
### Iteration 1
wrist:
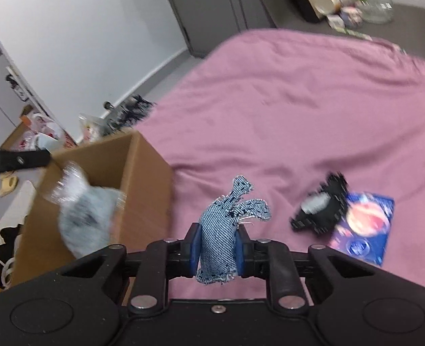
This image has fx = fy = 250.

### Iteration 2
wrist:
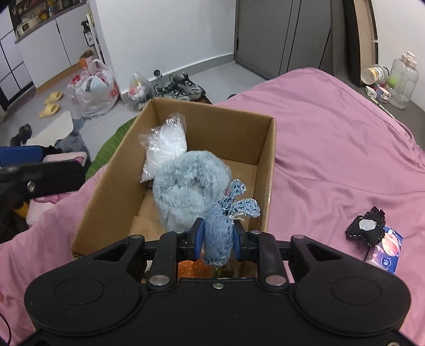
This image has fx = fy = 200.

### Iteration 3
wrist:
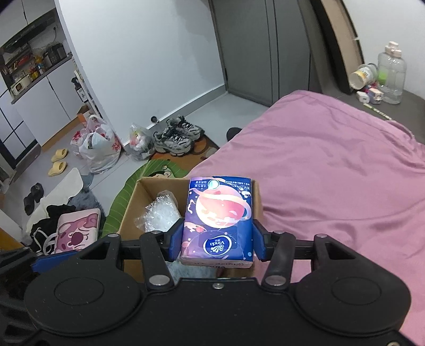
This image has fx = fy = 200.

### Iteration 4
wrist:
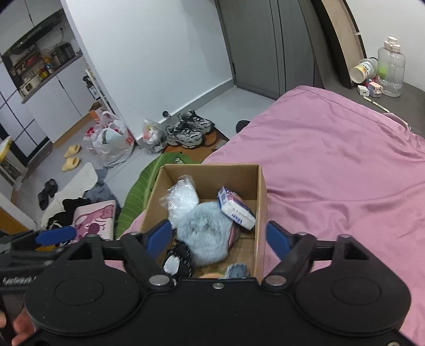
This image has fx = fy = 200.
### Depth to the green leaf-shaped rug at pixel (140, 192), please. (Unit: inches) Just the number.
41.9

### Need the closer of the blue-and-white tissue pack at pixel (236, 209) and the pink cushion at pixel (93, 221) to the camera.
blue-and-white tissue pack

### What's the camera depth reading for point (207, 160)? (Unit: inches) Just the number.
17.4

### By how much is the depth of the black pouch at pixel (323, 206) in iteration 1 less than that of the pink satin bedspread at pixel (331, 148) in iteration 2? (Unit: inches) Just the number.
3.5

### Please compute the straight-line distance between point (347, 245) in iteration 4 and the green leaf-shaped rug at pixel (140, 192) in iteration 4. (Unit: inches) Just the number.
43.6

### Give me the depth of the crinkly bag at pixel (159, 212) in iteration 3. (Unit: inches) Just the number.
9.9

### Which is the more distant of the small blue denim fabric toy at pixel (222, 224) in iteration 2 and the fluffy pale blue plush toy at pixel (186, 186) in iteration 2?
fluffy pale blue plush toy

